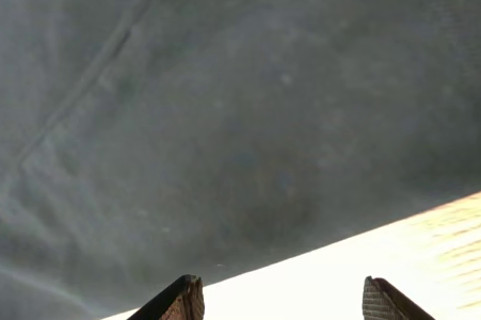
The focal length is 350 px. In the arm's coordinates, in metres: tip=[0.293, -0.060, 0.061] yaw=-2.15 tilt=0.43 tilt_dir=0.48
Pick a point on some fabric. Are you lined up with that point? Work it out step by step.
Fabric: pixel (206, 120)
Spot straight below the gripper: (341, 208)
Offset right in the picture ~ -0.072 m
Offset up in the picture ~ 0.039 m
Picture right, in the arm's axes = (cos(yaw), sin(yaw)) = (cos(-2.15), sin(-2.15)) = (-0.547, -0.837)
Picture up, in the arm's axes = (-sin(yaw), cos(yaw)) = (0.837, -0.547)
Move = offset right * picture right + offset up * picture up = -0.072 * (-0.547, -0.837) + 0.039 * (0.837, -0.547) = (0.072, 0.039) m
Goal = tip + move = (0.293, -0.060) + (0.072, 0.039) = (0.365, -0.021) m
Distance to move = sqrt(0.072**2 + 0.039**2) = 0.082 m
Lined up (within 0.02 m)? 0.082 >= 0.02, so no
